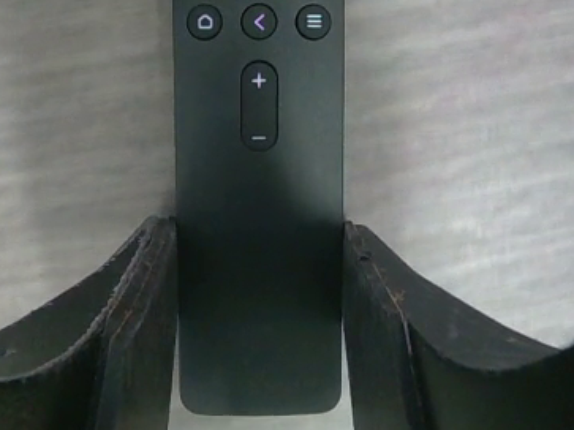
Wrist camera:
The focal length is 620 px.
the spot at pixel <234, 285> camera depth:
14.5 centimeters.
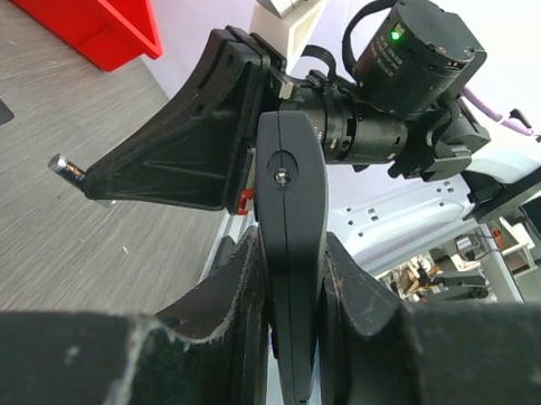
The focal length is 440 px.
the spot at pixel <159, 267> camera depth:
47.7 centimeters.
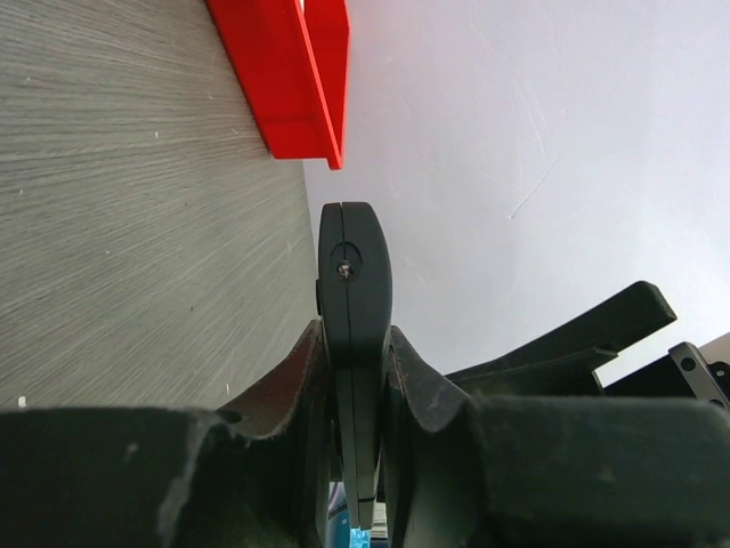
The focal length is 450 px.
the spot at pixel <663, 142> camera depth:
64.3 centimeters.
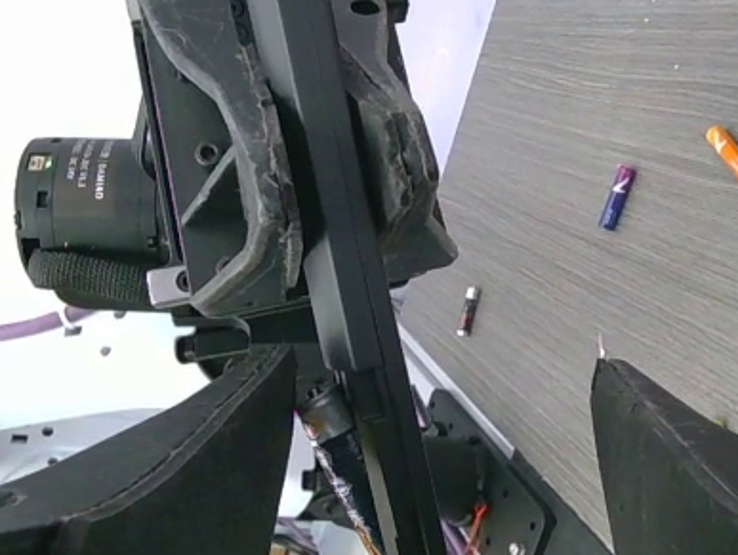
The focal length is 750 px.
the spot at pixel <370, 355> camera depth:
12.6 centimeters.
